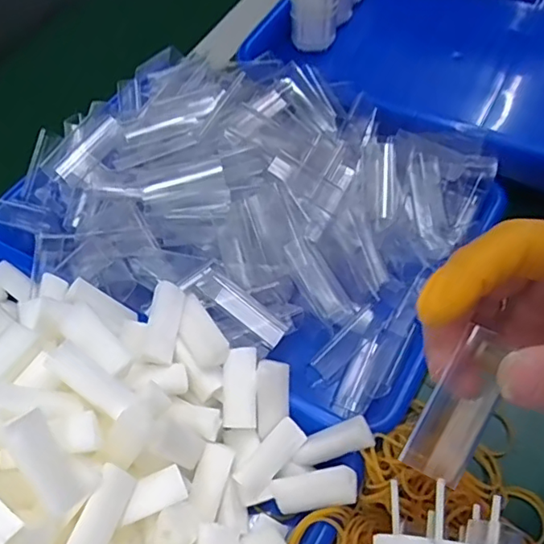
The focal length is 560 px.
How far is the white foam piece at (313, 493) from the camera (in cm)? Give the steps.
Edges: (273, 497), (357, 482)
Physical size: about 4.6 cm
Apparent size = sqrt((357 - 273)^2 + (497 - 482)^2) = 85 px
Distance = focal length * physical size / apparent size = 560 * 4.6 / 85 = 30.3 cm
